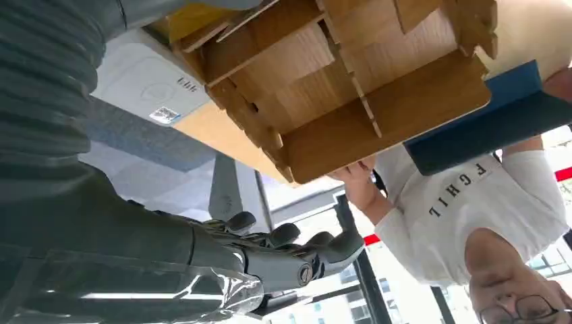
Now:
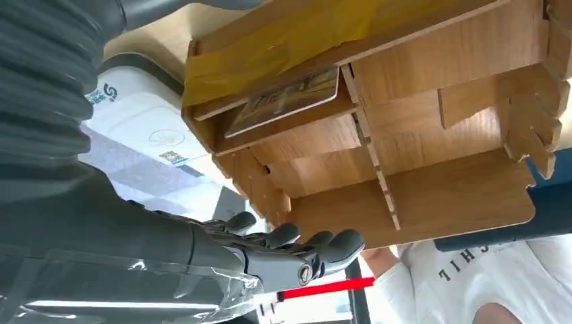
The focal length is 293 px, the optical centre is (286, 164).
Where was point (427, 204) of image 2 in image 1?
[402, 111]
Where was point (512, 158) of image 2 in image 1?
[467, 55]
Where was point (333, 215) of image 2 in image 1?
[321, 139]
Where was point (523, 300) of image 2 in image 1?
[506, 220]
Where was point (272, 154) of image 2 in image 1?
[256, 89]
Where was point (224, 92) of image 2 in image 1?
[206, 21]
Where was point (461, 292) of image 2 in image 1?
[451, 224]
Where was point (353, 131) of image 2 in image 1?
[325, 44]
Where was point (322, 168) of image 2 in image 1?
[303, 96]
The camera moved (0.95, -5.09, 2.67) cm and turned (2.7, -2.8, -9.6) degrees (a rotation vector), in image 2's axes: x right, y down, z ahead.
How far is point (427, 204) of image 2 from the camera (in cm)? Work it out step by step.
Same point in image 1: (402, 111)
Lens distortion: small
Without the rotation = (402, 111) rotated by (-2.7, 2.8, 9.6) degrees = (424, 146)
Parallax in y = 146 - 204 = -58 px
Pixels from centre = 146 - 164 = -18 px
Depth = (focal length · move down - pixels from centre · move ahead) / parallax = (293 · (-5.09) - (-18) · 2.67) / (-58) = (-1491.37 - (-48.06)) / (-58) = -1443.31 / (-58) = 24.9 cm
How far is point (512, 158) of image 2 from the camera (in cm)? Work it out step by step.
Same point in image 1: (467, 55)
Lens distortion: small
Without the rotation = (467, 55) rotated by (-2.7, 2.8, 9.6) degrees = (500, 100)
Parallax in y = 100 - 158 = -58 px
Pixels from centre = 100 - 164 = -64 px
Depth = (focal length · move down - pixels from centre · move ahead) / parallax = (293 · (-5.09) - (-64) · 2.67) / (-58) = (-1491.37 - (-170.88)) / (-58) = -1320.49 / (-58) = 22.8 cm
